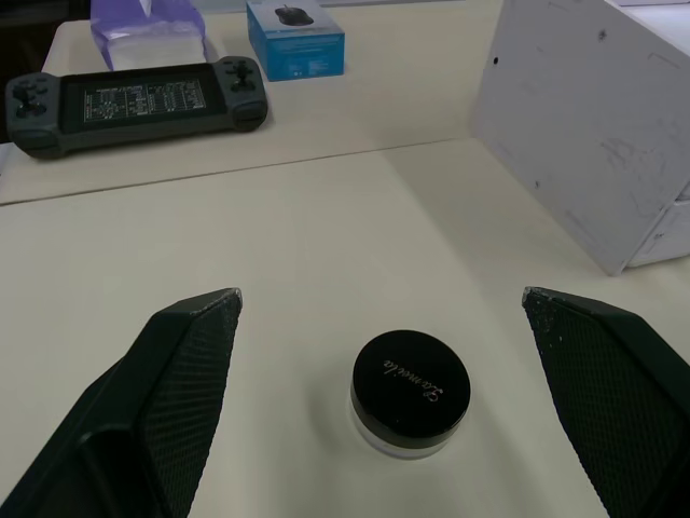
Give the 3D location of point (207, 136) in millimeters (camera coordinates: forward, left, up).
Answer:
(350, 112, 99)

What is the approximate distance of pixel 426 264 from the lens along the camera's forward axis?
0.833 feet

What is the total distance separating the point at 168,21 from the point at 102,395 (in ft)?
1.39

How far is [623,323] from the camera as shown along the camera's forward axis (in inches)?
2.89

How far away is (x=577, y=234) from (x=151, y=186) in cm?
29.3

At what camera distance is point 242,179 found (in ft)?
1.02

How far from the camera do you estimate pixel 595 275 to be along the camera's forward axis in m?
0.25

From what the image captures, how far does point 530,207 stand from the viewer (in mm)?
301

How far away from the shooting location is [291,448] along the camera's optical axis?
0.17m

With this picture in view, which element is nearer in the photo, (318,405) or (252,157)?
(318,405)

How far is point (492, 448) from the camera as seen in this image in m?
0.17

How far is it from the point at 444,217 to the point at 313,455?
6.96 inches

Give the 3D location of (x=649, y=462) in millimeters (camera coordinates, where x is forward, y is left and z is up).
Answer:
(62, -45, -30)

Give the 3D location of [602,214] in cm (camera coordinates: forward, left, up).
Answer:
(25.8, -15.8, 2.6)

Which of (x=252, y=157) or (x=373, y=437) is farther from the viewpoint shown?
(x=252, y=157)

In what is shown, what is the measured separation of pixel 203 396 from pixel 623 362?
72mm

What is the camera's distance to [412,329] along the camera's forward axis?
0.21m

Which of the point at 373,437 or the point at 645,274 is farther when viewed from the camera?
the point at 645,274

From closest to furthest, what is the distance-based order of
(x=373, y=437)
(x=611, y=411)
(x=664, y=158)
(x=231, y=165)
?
(x=611, y=411)
(x=373, y=437)
(x=664, y=158)
(x=231, y=165)

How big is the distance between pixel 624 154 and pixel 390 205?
140 mm

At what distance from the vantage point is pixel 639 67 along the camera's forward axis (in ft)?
0.71

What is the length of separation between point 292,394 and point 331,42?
1.159ft

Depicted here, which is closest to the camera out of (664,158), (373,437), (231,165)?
(373,437)
